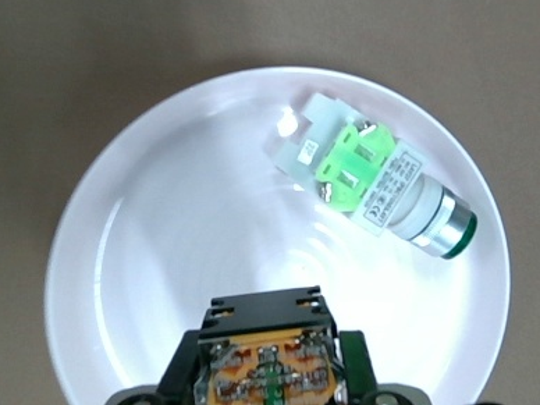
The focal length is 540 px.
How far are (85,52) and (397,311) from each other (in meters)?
0.169

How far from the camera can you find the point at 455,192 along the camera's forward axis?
22.5 cm

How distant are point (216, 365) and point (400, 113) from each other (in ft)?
0.408

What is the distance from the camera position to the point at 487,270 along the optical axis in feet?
0.751

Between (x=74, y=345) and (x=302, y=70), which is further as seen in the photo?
(x=74, y=345)

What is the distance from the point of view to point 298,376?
0.433 ft

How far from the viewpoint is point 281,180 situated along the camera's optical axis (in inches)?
8.86

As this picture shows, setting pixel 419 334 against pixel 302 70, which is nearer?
pixel 302 70

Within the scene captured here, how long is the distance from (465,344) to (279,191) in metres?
0.108

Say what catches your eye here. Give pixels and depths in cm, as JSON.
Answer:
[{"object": "small black orange-faced switch", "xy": [273, 380], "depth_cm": 13.2}]

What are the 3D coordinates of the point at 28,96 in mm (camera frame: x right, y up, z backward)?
(-94, 42, -214)

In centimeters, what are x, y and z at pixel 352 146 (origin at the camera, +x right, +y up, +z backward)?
(3.1, 2.1, -19.7)

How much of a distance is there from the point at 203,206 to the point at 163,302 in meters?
0.043

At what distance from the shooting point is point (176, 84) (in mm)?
217

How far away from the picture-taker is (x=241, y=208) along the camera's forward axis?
8.89 inches

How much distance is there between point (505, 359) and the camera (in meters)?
0.252

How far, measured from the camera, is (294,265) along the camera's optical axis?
0.762 ft
